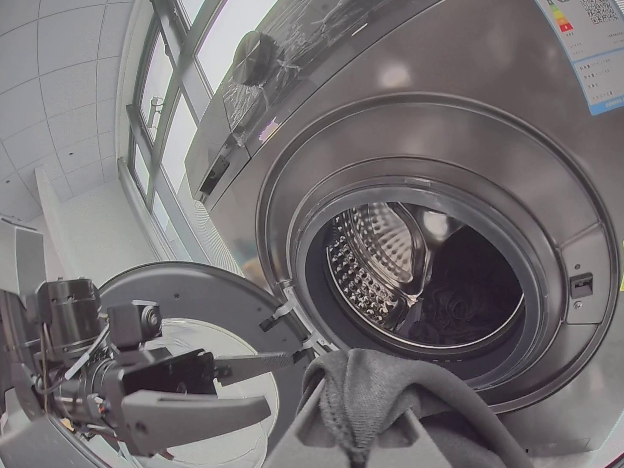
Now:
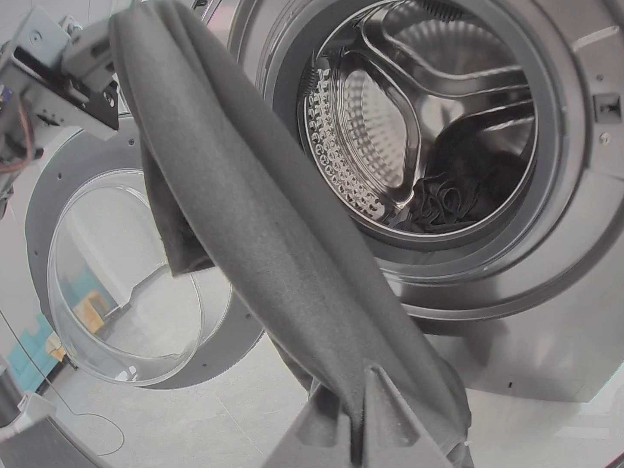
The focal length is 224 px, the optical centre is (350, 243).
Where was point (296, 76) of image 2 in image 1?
[321, 237]
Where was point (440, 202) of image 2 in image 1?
[449, 313]
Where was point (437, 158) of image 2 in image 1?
[441, 259]
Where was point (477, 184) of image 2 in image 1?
[480, 289]
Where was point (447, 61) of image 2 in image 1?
hidden
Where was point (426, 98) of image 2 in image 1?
[427, 210]
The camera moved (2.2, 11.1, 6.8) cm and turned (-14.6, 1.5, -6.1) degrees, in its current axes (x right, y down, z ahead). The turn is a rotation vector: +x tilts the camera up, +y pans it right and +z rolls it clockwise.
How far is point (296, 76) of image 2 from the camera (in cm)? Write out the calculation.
In image 1: (321, 237)
Lens distortion: too large to triangulate
Depth ≈ 22.5 cm
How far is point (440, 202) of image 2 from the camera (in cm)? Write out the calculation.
In image 1: (449, 313)
Lens distortion: too large to triangulate
Depth ≈ 35.2 cm
